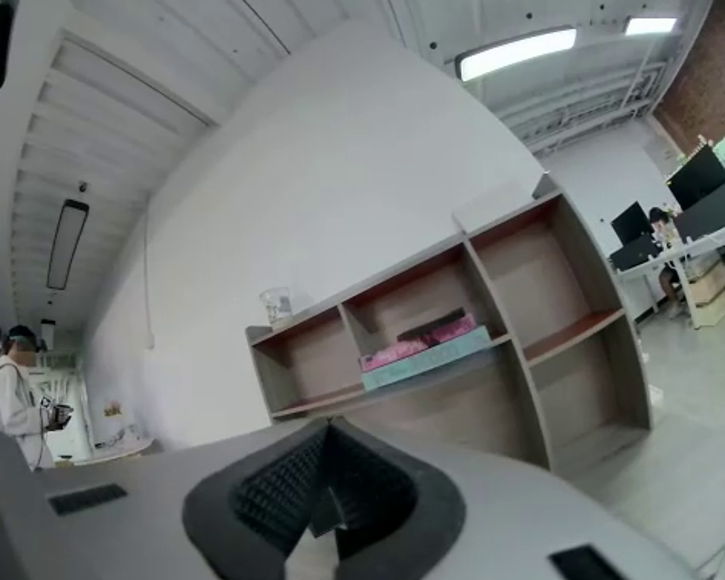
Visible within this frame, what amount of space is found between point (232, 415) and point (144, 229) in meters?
1.666

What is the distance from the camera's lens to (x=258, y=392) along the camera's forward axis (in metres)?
0.725

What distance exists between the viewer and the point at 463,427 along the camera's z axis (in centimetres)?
52.0

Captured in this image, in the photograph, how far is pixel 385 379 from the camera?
1.422 ft

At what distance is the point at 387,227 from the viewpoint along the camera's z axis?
2.205 ft

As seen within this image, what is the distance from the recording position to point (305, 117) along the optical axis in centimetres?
87.4

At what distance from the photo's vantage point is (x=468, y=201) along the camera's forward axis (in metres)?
0.605

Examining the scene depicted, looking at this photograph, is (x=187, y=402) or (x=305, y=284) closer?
(x=305, y=284)

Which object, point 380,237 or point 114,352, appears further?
point 114,352

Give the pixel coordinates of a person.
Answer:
(20, 385)

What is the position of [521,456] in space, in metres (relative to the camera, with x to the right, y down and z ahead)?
(0.421, 0.407, 0.456)

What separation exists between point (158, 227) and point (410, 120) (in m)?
1.653

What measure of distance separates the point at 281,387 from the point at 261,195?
75.8cm

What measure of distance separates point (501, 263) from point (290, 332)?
59.4cm

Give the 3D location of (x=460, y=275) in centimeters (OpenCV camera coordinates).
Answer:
(25.2, -3.9, 58.6)

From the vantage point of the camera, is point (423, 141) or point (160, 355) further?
point (160, 355)

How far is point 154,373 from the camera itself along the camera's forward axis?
1001mm

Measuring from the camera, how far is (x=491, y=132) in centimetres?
60.8
